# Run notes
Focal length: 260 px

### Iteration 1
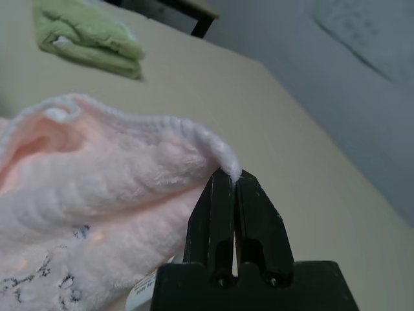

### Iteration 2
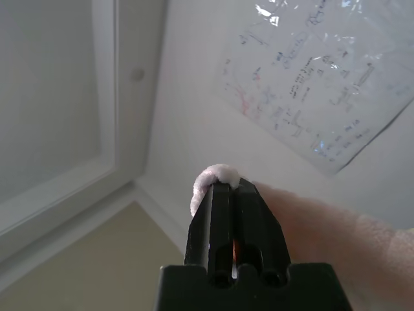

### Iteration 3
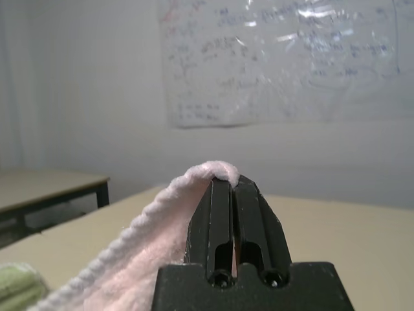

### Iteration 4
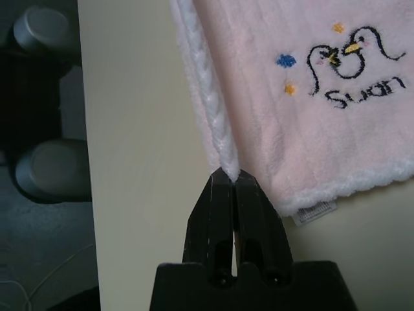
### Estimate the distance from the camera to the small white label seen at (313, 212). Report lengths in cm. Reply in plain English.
13.1 cm, roughly.

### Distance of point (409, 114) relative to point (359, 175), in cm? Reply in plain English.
Close to 3.9 cm.

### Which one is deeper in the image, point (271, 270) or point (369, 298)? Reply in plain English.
It's point (369, 298).

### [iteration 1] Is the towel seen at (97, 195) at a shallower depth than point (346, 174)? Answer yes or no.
yes

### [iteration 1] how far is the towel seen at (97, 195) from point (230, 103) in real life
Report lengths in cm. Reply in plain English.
Best guess: 53.2 cm.

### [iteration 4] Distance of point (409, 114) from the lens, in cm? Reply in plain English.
Depth: 12.2 cm.

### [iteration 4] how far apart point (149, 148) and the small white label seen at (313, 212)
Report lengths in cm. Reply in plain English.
~10.6 cm

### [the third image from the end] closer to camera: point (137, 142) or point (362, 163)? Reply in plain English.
Point (362, 163).

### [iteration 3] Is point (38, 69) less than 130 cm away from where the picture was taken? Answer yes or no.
no

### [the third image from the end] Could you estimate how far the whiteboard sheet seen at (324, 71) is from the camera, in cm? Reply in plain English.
That's 109.3 cm.

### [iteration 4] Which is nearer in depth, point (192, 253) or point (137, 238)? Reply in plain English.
Should be point (192, 253).

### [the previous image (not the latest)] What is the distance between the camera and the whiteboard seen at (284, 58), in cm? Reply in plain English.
About 113.0 cm.

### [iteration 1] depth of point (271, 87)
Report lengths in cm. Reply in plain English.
Looks like 98.3 cm.

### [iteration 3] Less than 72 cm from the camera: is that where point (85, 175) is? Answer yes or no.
no

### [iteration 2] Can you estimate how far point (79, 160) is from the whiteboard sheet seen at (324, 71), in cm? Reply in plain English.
I get 173.6 cm.

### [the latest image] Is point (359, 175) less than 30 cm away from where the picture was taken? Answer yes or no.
yes

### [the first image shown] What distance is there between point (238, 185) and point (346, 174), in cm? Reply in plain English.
Estimated: 74.1 cm.

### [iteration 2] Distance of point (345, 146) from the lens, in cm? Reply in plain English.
Its depth is about 118.1 cm.

